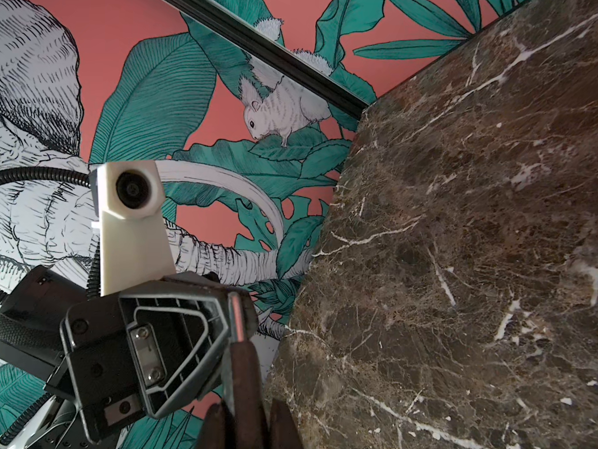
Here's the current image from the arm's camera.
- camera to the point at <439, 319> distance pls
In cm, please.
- Close to 36.7 cm.
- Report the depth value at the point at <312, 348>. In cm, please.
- Looks like 54.5 cm.
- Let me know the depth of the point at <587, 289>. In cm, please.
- It's roughly 27.7 cm from the lens.
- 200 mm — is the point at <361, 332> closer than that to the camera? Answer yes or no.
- No.
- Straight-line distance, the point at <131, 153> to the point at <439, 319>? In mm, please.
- approx 607 mm
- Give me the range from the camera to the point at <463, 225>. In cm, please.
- Close to 39.7 cm.
